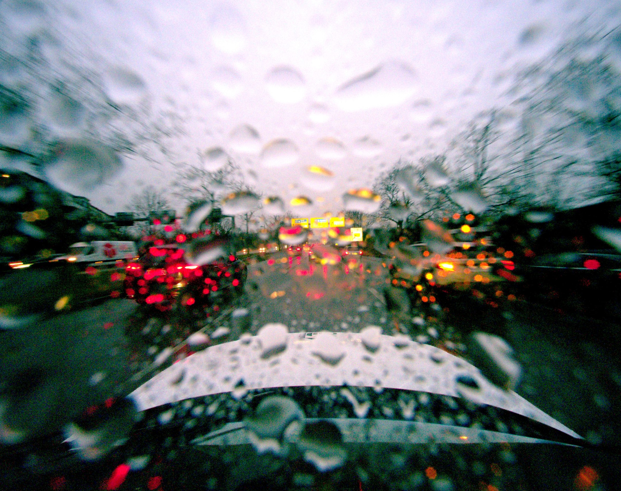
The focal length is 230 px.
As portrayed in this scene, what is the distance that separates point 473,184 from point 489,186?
1.27 meters

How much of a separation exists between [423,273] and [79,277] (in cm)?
1411

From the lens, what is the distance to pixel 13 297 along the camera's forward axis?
7753mm

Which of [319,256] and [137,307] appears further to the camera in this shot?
[319,256]

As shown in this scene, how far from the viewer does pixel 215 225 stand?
73.0ft

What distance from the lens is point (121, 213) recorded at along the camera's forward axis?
34.1 meters

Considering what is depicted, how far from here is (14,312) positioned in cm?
503

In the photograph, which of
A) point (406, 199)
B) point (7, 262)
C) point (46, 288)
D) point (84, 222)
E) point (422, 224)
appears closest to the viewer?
point (46, 288)

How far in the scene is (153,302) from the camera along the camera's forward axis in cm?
460

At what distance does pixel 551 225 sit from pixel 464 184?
19.0ft

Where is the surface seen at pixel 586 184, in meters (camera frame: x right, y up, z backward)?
(24.83, 5.34, -21.22)

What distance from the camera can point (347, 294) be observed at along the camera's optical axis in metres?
46.7

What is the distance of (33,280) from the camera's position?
1057 cm

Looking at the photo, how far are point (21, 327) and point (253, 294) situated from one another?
4.78 metres

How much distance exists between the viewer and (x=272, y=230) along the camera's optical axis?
154 feet

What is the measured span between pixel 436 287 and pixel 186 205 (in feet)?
65.3

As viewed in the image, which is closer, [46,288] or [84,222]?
[46,288]

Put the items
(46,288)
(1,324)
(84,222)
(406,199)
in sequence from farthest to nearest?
1. (84,222)
2. (406,199)
3. (46,288)
4. (1,324)

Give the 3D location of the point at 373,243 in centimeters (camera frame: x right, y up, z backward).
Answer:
(1183, 9, -4690)

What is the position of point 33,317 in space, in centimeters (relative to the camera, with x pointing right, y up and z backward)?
(-596, -153, -493)

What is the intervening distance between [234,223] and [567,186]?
3678 centimetres

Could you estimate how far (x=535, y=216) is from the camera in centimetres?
1583

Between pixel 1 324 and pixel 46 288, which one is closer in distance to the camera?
pixel 1 324
